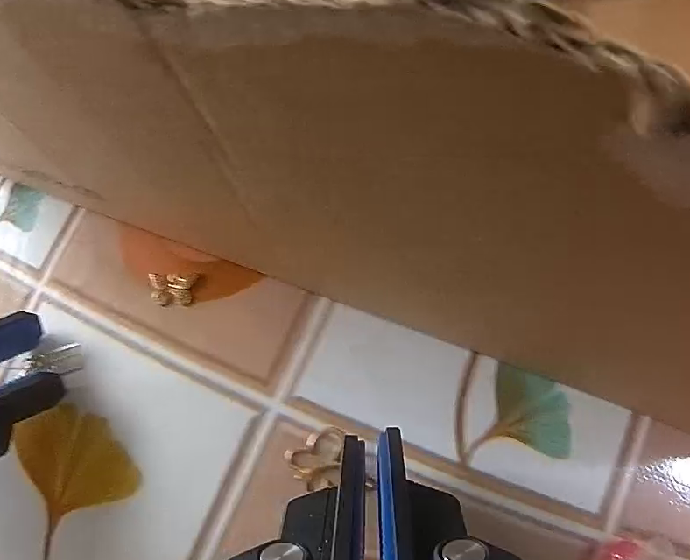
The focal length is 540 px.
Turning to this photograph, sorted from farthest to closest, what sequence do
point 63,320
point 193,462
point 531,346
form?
1. point 63,320
2. point 193,462
3. point 531,346

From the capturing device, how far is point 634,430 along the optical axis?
21.0cm

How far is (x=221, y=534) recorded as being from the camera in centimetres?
21.4

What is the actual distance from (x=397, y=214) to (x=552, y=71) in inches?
2.76

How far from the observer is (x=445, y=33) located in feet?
0.225

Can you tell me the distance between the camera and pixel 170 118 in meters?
0.130

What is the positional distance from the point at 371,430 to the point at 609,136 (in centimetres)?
17.7

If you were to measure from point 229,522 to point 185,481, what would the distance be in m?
0.028

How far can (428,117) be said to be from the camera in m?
0.090

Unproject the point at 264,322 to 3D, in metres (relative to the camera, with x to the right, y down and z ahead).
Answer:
(-0.037, 0.019, 0.246)

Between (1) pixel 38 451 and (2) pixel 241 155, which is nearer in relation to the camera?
(2) pixel 241 155

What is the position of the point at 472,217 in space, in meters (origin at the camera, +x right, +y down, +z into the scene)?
(0.028, -0.014, 0.117)

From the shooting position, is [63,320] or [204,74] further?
[63,320]

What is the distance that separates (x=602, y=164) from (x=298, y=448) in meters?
0.183

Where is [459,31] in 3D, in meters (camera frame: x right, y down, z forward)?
(0.015, -0.034, 0.067)

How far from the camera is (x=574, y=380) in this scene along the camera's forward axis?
0.682ft

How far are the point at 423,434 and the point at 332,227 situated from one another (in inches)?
4.27

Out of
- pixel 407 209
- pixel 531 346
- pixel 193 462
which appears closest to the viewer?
pixel 407 209

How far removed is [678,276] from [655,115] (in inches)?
1.99

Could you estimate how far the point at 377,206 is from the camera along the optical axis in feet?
0.438

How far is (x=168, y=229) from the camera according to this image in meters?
0.246

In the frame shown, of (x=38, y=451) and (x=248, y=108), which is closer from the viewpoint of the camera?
(x=248, y=108)

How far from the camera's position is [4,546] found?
22.0cm
